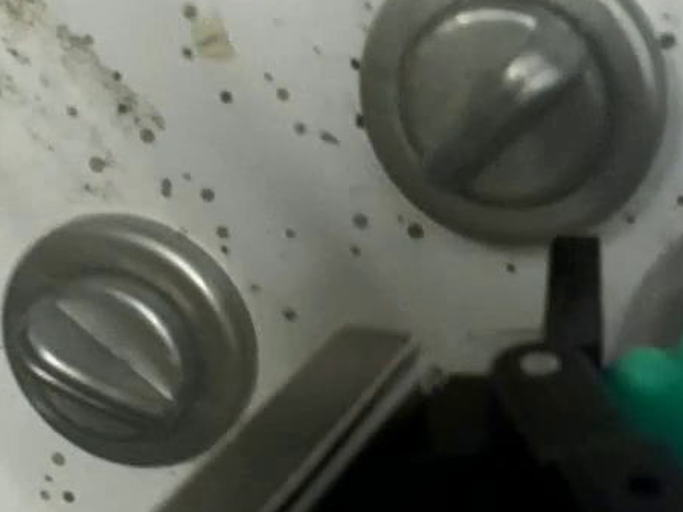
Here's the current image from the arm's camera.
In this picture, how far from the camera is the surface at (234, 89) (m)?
Roughly 0.219 meters from the viewpoint.
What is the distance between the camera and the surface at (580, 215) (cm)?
Roughly 19.6 centimeters from the viewpoint.
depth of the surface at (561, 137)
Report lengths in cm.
About 18.9 centimeters.
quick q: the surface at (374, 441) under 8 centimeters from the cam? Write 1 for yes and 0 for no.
0
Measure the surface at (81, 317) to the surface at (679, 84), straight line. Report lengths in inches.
I'd say 5.0 inches.
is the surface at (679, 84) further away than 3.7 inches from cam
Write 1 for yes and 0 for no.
1
